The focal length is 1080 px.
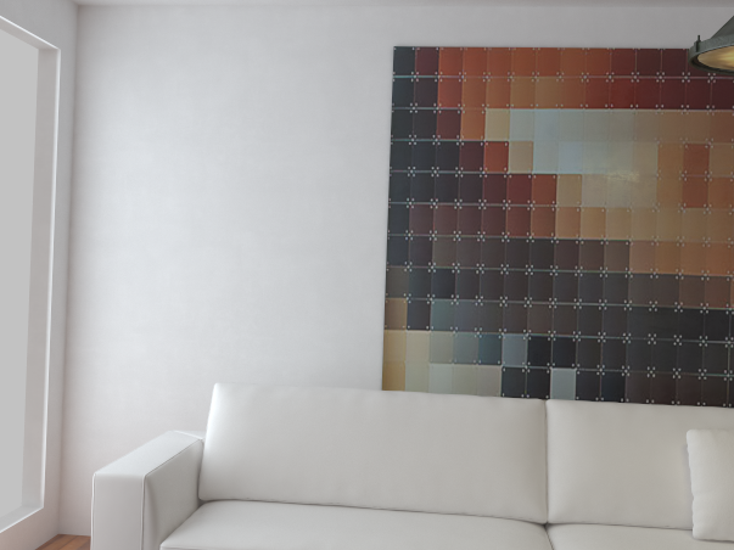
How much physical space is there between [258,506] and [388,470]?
0.50 meters

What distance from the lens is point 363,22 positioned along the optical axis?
4.93 m

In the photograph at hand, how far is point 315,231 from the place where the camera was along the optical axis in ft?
16.2

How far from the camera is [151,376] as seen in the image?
16.5 feet

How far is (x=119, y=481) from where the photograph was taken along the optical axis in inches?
140

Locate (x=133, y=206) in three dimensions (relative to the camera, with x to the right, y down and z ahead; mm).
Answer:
(-1099, -323, 5016)

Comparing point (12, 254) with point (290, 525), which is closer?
point (290, 525)

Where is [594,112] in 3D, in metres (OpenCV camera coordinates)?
(1.00, -0.72, 4.84)

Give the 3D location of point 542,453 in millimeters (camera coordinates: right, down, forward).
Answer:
(653, 667, 4098)

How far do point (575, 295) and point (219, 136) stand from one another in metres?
1.77

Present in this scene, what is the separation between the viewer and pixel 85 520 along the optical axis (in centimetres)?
504

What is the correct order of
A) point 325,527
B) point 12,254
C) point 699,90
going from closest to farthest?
point 325,527 < point 699,90 < point 12,254

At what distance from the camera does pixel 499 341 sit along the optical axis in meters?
4.87

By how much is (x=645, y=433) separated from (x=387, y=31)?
2115mm

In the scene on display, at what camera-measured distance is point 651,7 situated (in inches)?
190

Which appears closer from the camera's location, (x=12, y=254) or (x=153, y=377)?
(x=153, y=377)

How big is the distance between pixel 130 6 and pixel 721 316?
3.03 meters

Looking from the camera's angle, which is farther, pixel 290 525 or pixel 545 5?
pixel 545 5

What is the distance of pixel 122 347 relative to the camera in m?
5.02

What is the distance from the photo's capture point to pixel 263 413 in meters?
4.19

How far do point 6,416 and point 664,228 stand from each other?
384 centimetres

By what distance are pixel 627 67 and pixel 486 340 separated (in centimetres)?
136

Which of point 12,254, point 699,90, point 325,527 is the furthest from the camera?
point 12,254
